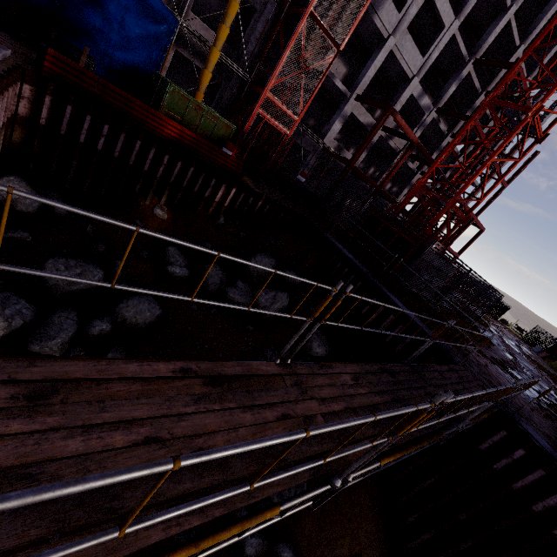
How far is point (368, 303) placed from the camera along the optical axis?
11555 mm

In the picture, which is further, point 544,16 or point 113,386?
point 544,16

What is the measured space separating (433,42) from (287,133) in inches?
560

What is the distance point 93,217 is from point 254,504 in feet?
29.0

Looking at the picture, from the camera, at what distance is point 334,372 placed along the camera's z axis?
14.1 feet

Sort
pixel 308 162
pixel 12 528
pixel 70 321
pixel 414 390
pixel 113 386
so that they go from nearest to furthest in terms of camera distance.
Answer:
pixel 12 528
pixel 113 386
pixel 414 390
pixel 70 321
pixel 308 162

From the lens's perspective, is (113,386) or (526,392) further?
(526,392)

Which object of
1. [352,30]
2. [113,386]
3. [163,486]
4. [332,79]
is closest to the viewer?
[163,486]

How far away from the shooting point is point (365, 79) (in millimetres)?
19781

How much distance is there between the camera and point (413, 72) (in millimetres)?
21156

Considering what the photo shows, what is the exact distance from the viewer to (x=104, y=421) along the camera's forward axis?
2008 millimetres

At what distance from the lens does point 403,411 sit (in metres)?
1.92

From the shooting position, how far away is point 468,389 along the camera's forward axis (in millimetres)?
7418

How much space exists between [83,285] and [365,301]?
10.1 meters

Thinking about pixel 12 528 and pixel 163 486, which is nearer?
pixel 12 528

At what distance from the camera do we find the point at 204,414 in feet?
8.15

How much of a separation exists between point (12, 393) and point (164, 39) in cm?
1649

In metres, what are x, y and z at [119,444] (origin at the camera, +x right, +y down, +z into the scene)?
(-1.11, 1.16, 1.95)

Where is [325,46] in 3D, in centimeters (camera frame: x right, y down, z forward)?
(275, -1343, 1612)

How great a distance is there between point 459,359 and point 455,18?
2438 centimetres

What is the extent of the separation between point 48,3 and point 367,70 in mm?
17931

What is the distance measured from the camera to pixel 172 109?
40.1ft

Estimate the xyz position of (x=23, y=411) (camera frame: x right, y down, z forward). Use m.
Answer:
(-1.64, 0.86, 1.80)
